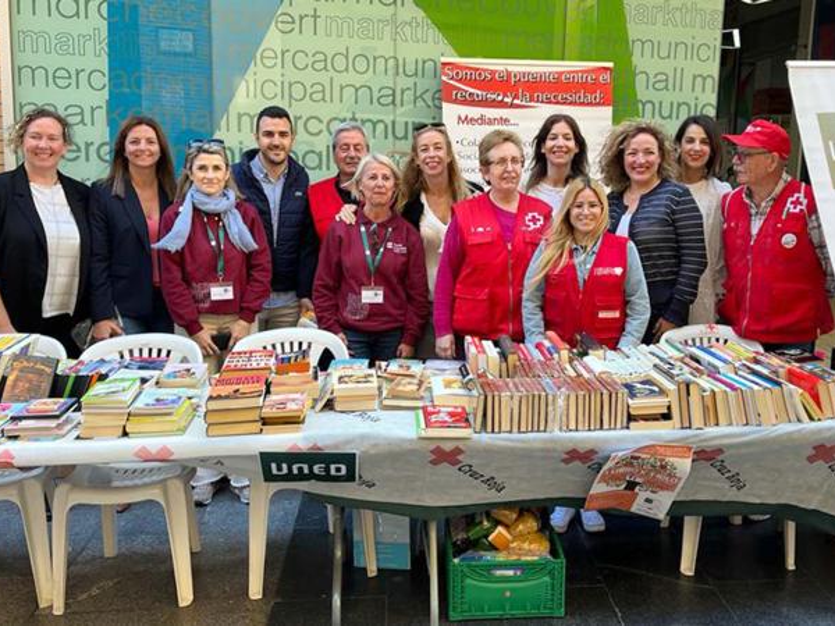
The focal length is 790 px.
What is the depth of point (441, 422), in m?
2.375
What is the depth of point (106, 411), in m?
2.309
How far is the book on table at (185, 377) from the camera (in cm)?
267.2
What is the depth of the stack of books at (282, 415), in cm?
236.1
